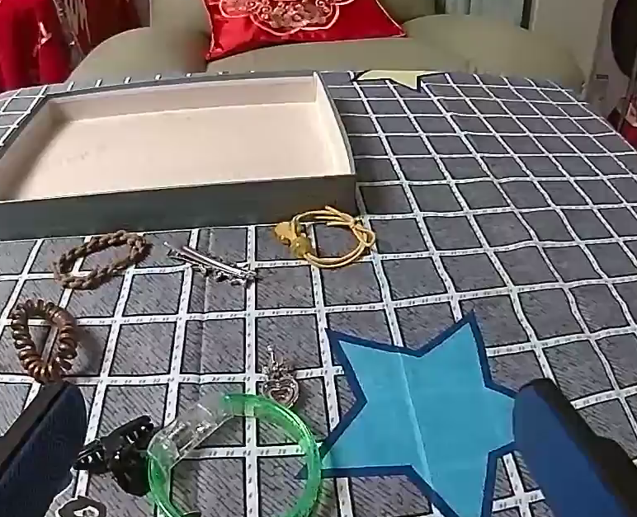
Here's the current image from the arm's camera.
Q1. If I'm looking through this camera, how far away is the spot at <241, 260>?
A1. Estimated at 31.8 centimeters.

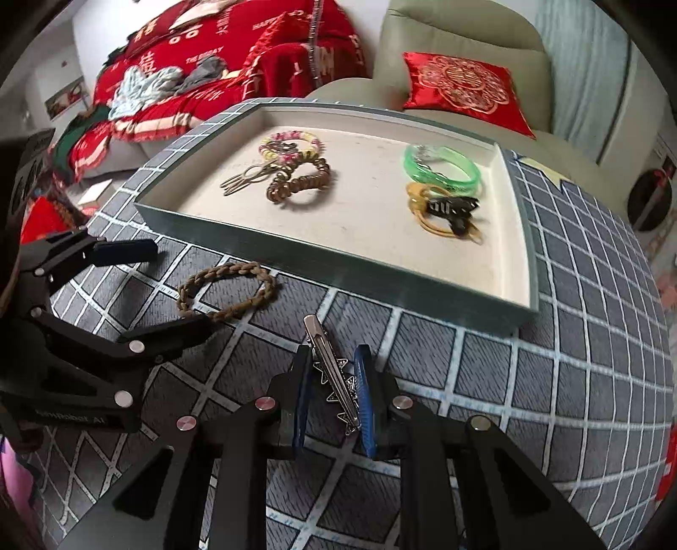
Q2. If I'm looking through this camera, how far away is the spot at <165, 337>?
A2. Estimated at 10.5 centimeters.

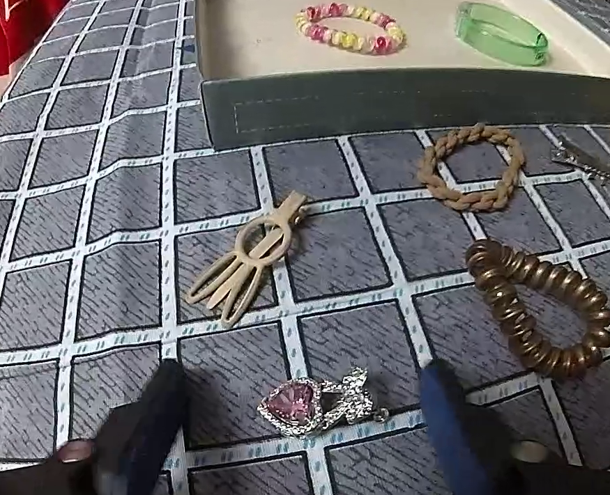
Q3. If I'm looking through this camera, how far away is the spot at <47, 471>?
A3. Estimated at 6.4 centimeters.

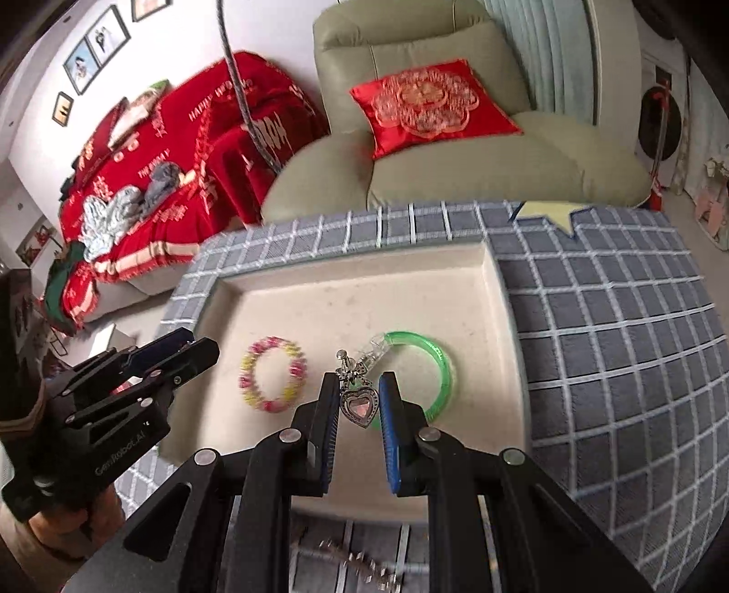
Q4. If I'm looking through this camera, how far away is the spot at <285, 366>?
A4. Estimated at 23.8 centimeters.

